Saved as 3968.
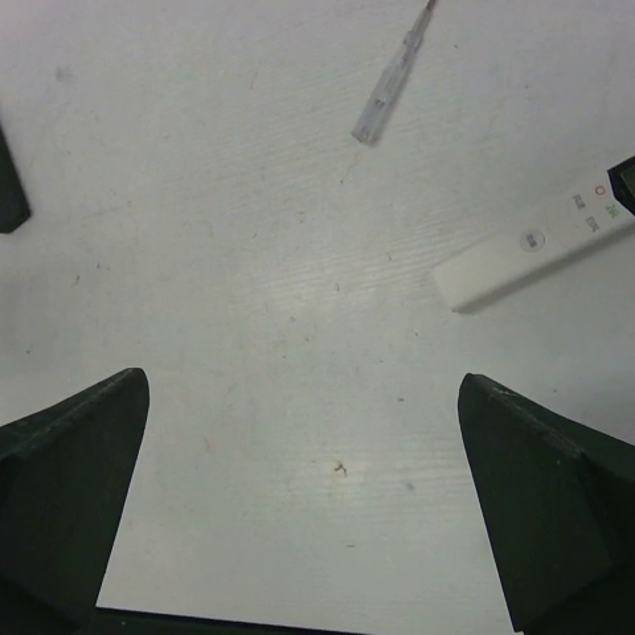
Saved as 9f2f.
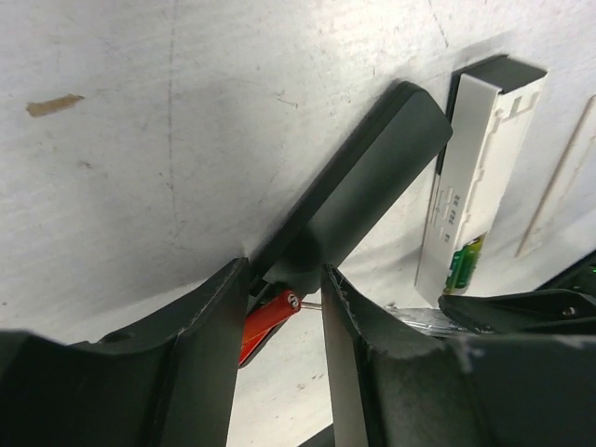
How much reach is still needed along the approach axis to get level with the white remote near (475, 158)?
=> 4.0 cm
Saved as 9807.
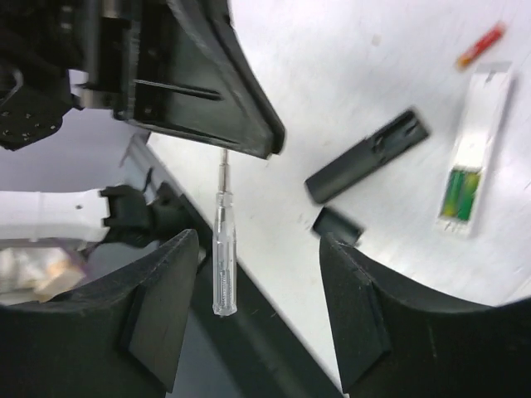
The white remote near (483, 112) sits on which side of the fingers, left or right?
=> right
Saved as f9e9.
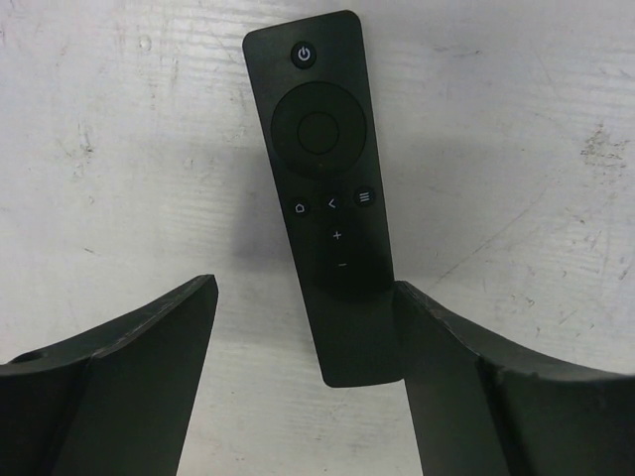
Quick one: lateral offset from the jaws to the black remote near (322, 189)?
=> right 0.7 cm
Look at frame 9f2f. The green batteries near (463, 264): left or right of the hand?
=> right
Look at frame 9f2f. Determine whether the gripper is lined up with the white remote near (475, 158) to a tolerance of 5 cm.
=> no
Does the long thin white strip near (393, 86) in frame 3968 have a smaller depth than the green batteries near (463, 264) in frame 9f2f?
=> no
